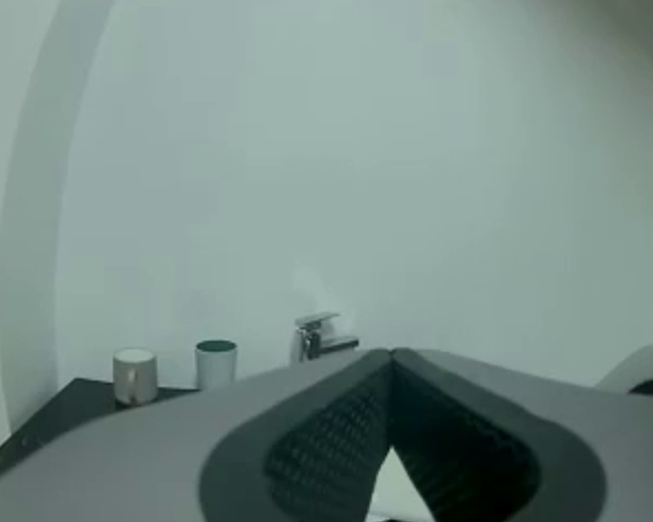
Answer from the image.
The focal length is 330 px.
Give the depth of the spot at <237, 111> relative to the camera.
[A] 160 millimetres
[B] 270 millimetres
[C] 764 millimetres
[D] 454 millimetres
C

depth of the spot at <623, 155> relative to the spot at <202, 224>, how much more
[A] 412 millimetres
[B] 610 millimetres
A

What's the depth to the spot at <213, 200>?
[A] 775 millimetres
[B] 2878 millimetres
[C] 1493 millimetres
A

Estimate how far the spot at <237, 111> lies from the spot at <202, 224> in the physical scene.
[A] 606 millimetres
[B] 284 millimetres
B

Say the depth of the spot at <346, 98>.
[A] 1650 millimetres
[B] 1169 millimetres
[C] 828 millimetres
C

Depth to the spot at <109, 204>, please.
[A] 420 millimetres
[B] 718 millimetres
B

Say the depth of the spot at <187, 237>.
[A] 399 millimetres
[B] 1485 millimetres
[C] 769 millimetres
C

